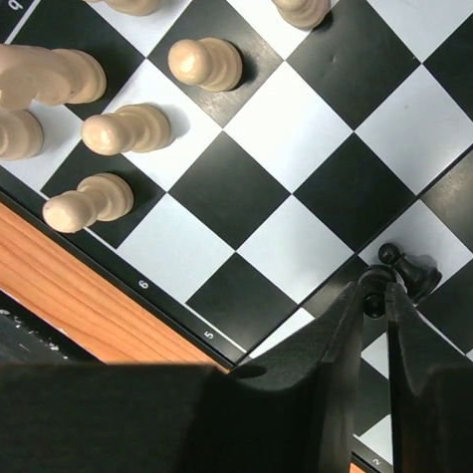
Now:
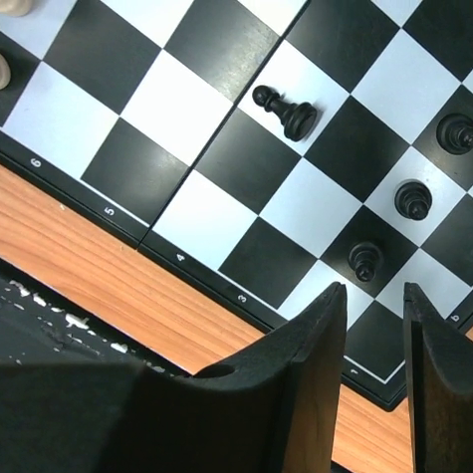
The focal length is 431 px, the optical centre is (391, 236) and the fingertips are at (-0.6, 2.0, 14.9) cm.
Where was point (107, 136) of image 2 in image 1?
[218, 269]
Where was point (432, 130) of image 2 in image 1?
out of view
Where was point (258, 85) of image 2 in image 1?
[386, 242]
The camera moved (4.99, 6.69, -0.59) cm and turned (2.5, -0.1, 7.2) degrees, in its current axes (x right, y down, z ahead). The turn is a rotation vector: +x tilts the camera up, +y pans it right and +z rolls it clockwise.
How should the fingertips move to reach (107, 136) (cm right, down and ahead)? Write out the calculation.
In image 1: (218, 269)
Lens distortion: small
Without the rotation = (218, 269) rotated by (-2.5, 0.1, -7.2) degrees = (225, 309)
Parallax in y = 309 - 136 = 173 px
Pixels from centre = 309 - 236 = 73 px
Depth = (focal length · move down - pixels from centre · move ahead) / parallax = (431 · 6.69 - 73 · (-0.59)) / 173 = (2883.39 - (-43.07)) / 173 = 2926.46 / 173 = 16.9 cm
Right of the camera ≈ -11.3 cm
Down from the camera ≈ -3.9 cm
From the fingertips = (right, down, depth) - fingertips = (-11.3, -3.9, 16.9) - (-0.6, 2.0, 14.9) = (-10.7, -5.9, 2.0) cm
Would closing now pinch that exact spot? no
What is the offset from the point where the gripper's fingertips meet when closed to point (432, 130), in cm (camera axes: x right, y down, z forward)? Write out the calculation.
In image 1: out of view, so can't triangulate
Depth ≈ 17.6 cm
Right of the camera = (x - centre x) · depth / focal length = (432 - 391) · 17.6 / 431 = 1.7 cm
Down from the camera = (y - centre y) · depth / focal length = (130 - 236) · 17.6 / 431 = -4.3 cm
From the fingertips = (right, down, depth) - fingertips = (1.7, -4.3, 17.6) - (-0.6, 2.0, 14.9) = (2.3, -6.3, 2.7) cm
Would closing now pinch that exact spot? no
